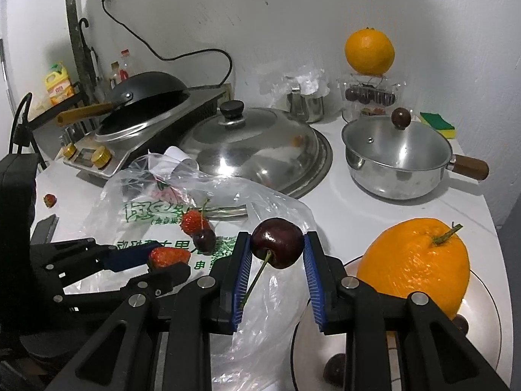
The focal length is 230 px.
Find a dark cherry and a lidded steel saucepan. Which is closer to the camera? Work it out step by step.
Dark cherry: pixel (277, 241), depth ≈ 11.0 cm
Lidded steel saucepan: pixel (397, 152), depth ≈ 31.6 cm
Depths: 11.0 < 31.6
Closer: dark cherry
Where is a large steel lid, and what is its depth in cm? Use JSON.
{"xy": [253, 144], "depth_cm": 33.9}
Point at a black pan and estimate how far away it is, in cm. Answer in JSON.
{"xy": [143, 95], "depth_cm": 49.8}
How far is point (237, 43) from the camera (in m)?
0.571
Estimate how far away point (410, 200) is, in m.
0.286
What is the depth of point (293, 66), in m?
0.557
